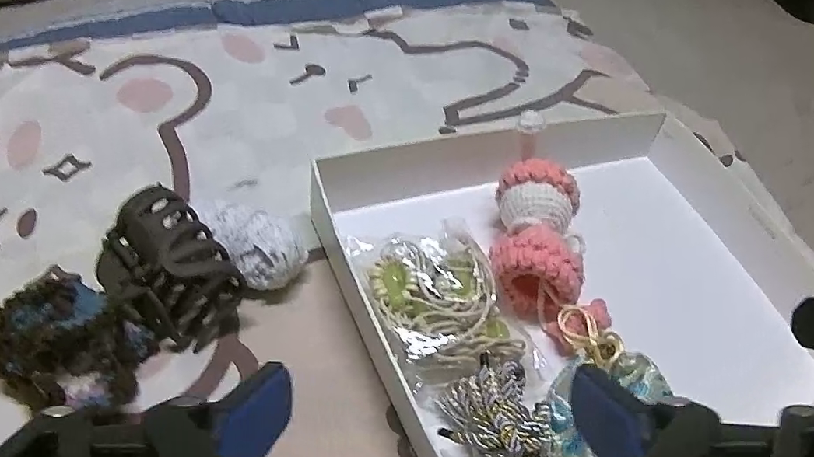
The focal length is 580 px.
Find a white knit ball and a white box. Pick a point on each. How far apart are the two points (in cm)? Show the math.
White knit ball: pixel (258, 243), depth ≈ 30.8 cm
White box: pixel (735, 239), depth ≈ 42.7 cm
Offset in the image plane ≈ 34.0 cm
Depth offset = 42.7 − 30.8 = 11.9 cm
Total distance = √(offset in the image plane² + depth offset²) = √(34.0² + 11.9²) = 36.0 cm
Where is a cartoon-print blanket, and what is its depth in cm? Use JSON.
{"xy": [138, 107], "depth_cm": 40.0}
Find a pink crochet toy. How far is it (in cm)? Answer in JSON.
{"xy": [533, 247], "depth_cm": 32.2}
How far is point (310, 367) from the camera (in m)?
0.30
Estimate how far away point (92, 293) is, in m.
0.26
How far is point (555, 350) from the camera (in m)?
0.33
